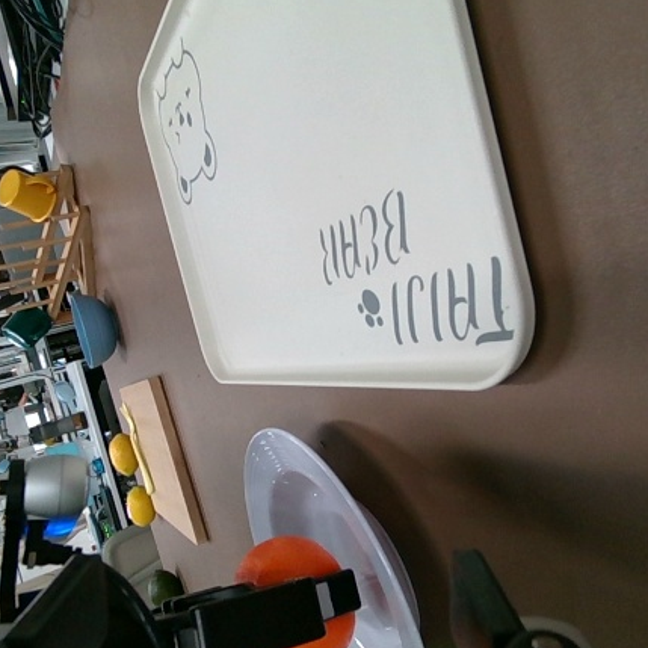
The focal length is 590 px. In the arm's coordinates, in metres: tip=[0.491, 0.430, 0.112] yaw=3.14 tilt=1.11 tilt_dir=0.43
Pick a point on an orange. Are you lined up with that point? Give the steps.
Orange: at (281, 559)
Going straight down, the gripper lands at: (553, 438)
Error right in the image ≈ -0.108 m
Error up in the image ≈ -0.133 m
Image right, in the arm's axes = (cos(yaw), sin(yaw)) = (cos(3.14), sin(3.14)) = (-1.000, 0.002)
Image up, in the arm's axes = (-sin(yaw), cos(yaw)) = (-0.002, -1.000)
Move = error right * image right + error up * image up = -0.108 * (-1.000, 0.002) + (-0.133) * (-0.002, -1.000) = (0.108, 0.133) m
New position = tip + move = (0.491, 0.430) + (0.108, 0.133) = (0.599, 0.563) m
Length of the move = sqrt(0.108^2 + 0.133^2) = 0.171 m
Lined up (within 0.02 m)? 0.171 >= 0.02, so no
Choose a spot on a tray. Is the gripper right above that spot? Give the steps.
Tray: at (319, 132)
Going straight down, the gripper lands at: (553, 438)
Error right in the image ≈ -0.159 m
Error up in the image ≈ 0.086 m
Image right, in the arm's axes = (cos(yaw), sin(yaw)) = (cos(3.14), sin(3.14)) = (-1.000, 0.002)
Image up, in the arm's axes = (-sin(yaw), cos(yaw)) = (-0.002, -1.000)
Move = error right * image right + error up * image up = -0.159 * (-1.000, 0.002) + 0.086 * (-0.002, -1.000) = (0.159, -0.086) m
New position = tip + move = (0.491, 0.430) + (0.159, -0.086) = (0.650, 0.344) m
Length of the move = sqrt(0.159^2 + (-0.086)^2) = 0.181 m
Lined up (within 0.02 m)? 0.181 >= 0.02, so no
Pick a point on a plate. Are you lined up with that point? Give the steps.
Plate: at (295, 496)
Going straight down, the gripper lands at: (553, 438)
Error right in the image ≈ -0.167 m
Error up in the image ≈ -0.151 m
Image right, in the arm's axes = (cos(yaw), sin(yaw)) = (cos(3.14), sin(3.14)) = (-1.000, 0.002)
Image up, in the arm's axes = (-sin(yaw), cos(yaw)) = (-0.002, -1.000)
Move = error right * image right + error up * image up = -0.167 * (-1.000, 0.002) + (-0.151) * (-0.002, -1.000) = (0.167, 0.151) m
New position = tip + move = (0.491, 0.430) + (0.167, 0.151) = (0.658, 0.581) m
Length of the move = sqrt(0.167^2 + 0.151^2) = 0.225 m
Lined up (within 0.02 m)? 0.225 >= 0.02, so no
